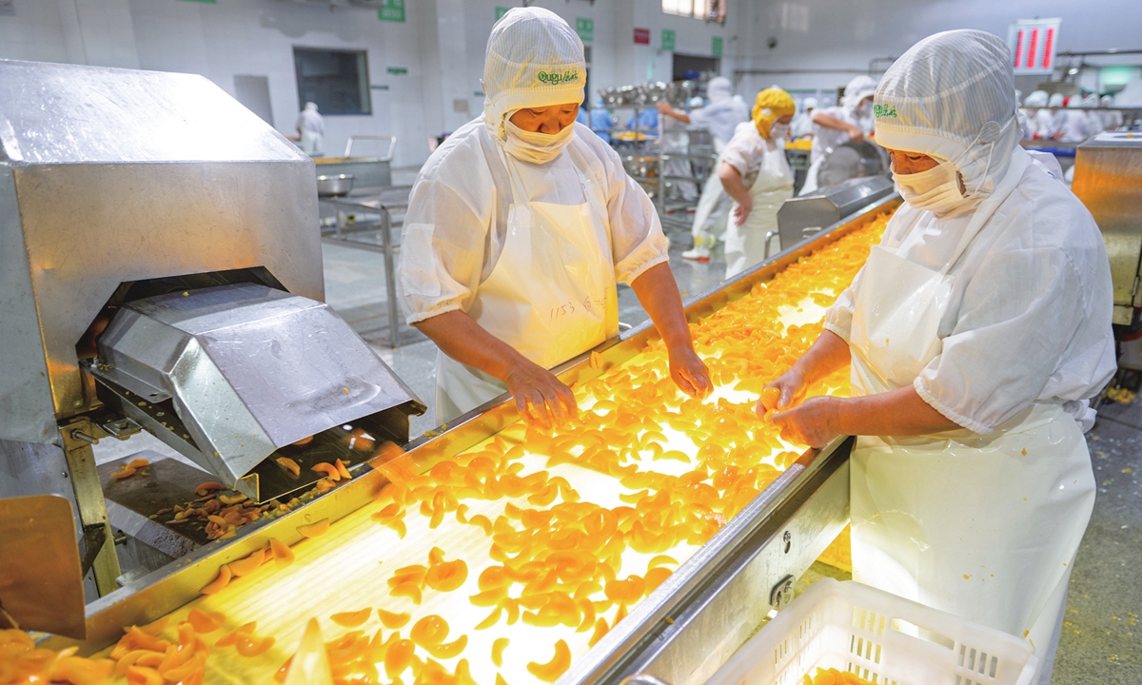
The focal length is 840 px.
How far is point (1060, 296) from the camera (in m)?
1.252
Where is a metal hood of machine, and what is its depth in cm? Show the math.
Location: (246, 375)
Endpoints: (90, 363), (422, 404)
Apparent size = √((422 − 90)² + (404 − 363)²) = 335 px
Physical size ≈ 49.2 cm
Distance = focal length × physical size ÷ apparent size = 840 × 49.2 ÷ 335 = 123.4 cm
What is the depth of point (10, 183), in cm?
118.2
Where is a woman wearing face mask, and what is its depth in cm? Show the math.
Location: (531, 238)
Endpoints: (527, 8), (538, 422)
Apparent size = √((538 − 527)² + (422 − 8)²) = 414 px
Physical size ≈ 88.4 cm
Distance = focal length × physical size ÷ apparent size = 840 × 88.4 ÷ 414 = 179.4 cm
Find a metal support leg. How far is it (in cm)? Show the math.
Location: (90, 499)
Endpoints: (74, 423), (110, 590)
Apparent size = √((110 − 74)² + (590 − 423)²) = 171 px
Physical size ≈ 29.5 cm
Distance = focal length × physical size ÷ apparent size = 840 × 29.5 ÷ 171 = 144.9 cm
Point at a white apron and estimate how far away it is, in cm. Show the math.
Location: (539, 291)
Endpoints: (445, 421), (600, 190)
Apparent size = √((600 − 445)² + (421 − 190)²) = 278 px
Physical size ≈ 61.9 cm
Distance = focal length × physical size ÷ apparent size = 840 × 61.9 ÷ 278 = 187.0 cm
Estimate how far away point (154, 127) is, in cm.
139.0
